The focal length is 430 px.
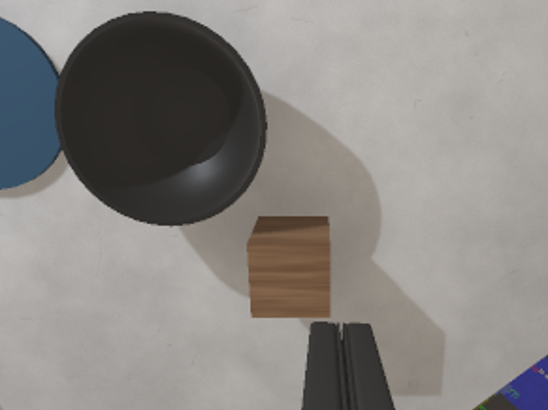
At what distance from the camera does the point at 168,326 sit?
0.284m

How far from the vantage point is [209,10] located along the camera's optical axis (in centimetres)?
22.2

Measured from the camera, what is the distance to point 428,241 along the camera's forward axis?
24.8cm

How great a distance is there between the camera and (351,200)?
0.246 metres

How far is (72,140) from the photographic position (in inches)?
8.60

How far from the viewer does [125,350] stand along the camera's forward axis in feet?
0.962

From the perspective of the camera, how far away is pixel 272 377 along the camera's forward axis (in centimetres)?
28.8

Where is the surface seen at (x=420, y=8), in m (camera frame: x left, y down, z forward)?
(-0.075, -0.100, 0.210)

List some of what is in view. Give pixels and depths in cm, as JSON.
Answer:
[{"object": "block", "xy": [290, 268], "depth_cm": 21.7}, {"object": "bowl", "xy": [161, 119], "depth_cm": 23.9}]

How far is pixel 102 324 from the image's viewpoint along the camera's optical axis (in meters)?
0.289
